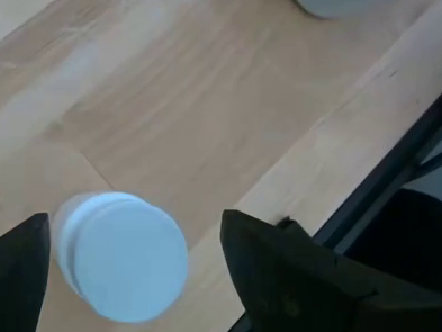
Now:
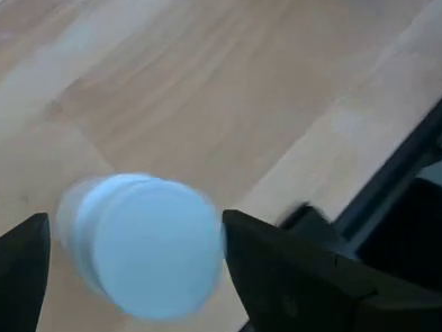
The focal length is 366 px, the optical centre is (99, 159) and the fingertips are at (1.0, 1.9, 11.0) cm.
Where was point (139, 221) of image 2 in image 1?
[120, 233]
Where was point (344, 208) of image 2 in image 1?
[324, 222]
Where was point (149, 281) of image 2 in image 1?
[127, 284]
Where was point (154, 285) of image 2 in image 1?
[132, 287]
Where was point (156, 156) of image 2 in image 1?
[148, 172]
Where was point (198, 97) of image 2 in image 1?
[188, 117]
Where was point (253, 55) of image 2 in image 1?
[241, 78]
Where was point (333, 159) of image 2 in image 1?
[314, 175]
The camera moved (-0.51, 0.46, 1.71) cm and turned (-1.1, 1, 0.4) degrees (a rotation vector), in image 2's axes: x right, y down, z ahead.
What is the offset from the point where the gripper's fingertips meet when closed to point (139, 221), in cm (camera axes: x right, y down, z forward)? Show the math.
In image 1: (120, 233)
Lens distortion: small
Without the rotation = (120, 233) rotated by (1.1, -1, -0.4) degrees = (114, 226)
Disparity in x = 114 − 139 = -25 px
Pixels from centre = 114 − 99 = 15 px
Depth = (focal length × move right − pixels from centre × move ahead) / disparity = (366 × (-0.51) − 15 × 1.71) / (-25) = (-186.66 − 25.65) / (-25) = -212.31 / (-25) = 8.5 cm
Right of the camera = (x − centre x) × depth / focal length = (139 − 99) × 8.5 / 366 = 0.9 cm
Down from the camera = (y − centre y) × depth / focal length = (221 − 159) × 8.5 / 366 = 1.4 cm
Offset = (right, down, depth) − fingertips = (0.9, 1.4, 8.5) − (1.0, 1.9, 11.0) = (-0.1, -0.5, -2.5) cm
Would closing now pinch that exact spot? maybe
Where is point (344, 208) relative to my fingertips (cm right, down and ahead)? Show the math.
In image 1: (324, 222)
Lens distortion: small
Without the rotation = (324, 222) rotated by (1.1, -1, -0.4) degrees = (315, 213)
Disparity in x = 315 − 344 = -29 px
Pixels from centre = 315 − 99 = 216 px
Depth = (focal length × move right − pixels from centre × move ahead) / disparity = (366 × (-0.51) − 216 × 1.71) / (-29) = (-186.66 − 369.36) / (-29) = -556.02 / (-29) = 19.2 cm
Right of the camera ≈ 13.0 cm
Down from the camera ≈ 2.6 cm
Offset = (right, down, depth) − fingertips = (13.0, 2.6, 19.2) − (1.0, 1.9, 11.0) = (12.0, 0.7, 8.2) cm
Would closing now pinch that exact spot? no
